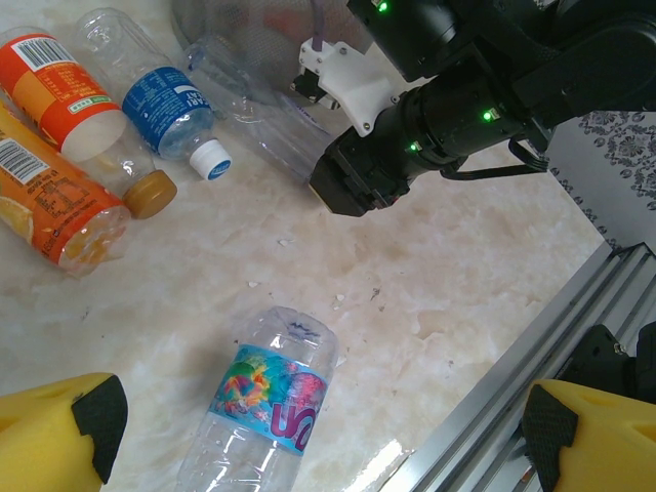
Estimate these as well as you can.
What side-to-side motion aligns the claw with the colourful label at pixel (268, 392), in centimeters? Roughly is fine.
3 cm to the left.
Seen from my wrist camera, is the bright-labelled bottle at pixel (253, 433) above or below my line, and how far, in centimeters? Roughly is fine.
13 cm down.
What's the approach distance from the fingertips to the colourful label at pixel (268, 392), in centimeters? Roughly is fine.
Roughly 11 cm.
Tell me the along-axis distance from the gripper's tips to the bright-labelled bottle at pixel (253, 433). [centimeters] Roughly is fine.
Roughly 10 cm.
After going 40 cm forward, am I still short of the orange juice bottle at pixel (65, 214)? (Y/N)
N.
Is the bright-labelled bottle at pixel (253, 433) positioned to the left or right of the gripper in this frame?
Left.
How far should you strafe to line up with the orange juice bottle at pixel (65, 214), in centimeters? Roughly is fine.
16 cm to the left.
